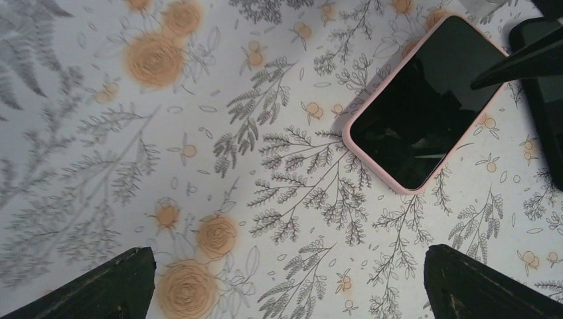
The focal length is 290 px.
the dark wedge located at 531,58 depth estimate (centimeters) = 16.9
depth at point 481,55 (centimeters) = 23.4
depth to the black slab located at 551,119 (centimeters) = 22.9
